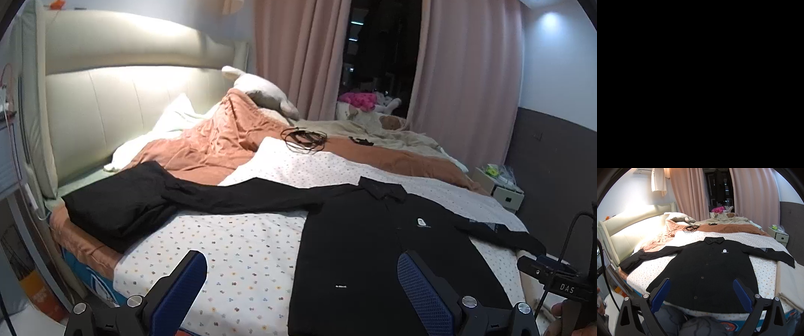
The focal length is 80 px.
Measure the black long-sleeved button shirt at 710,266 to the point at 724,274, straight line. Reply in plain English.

9.3cm

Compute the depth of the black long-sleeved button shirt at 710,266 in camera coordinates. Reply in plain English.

43.7cm from the camera.

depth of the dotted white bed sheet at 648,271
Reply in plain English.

I'd say 46.2cm.

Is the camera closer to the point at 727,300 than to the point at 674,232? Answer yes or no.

Yes.

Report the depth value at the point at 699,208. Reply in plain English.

The camera is 150.1cm from the point at 699,208.

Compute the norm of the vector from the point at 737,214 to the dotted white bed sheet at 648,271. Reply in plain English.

164.7cm

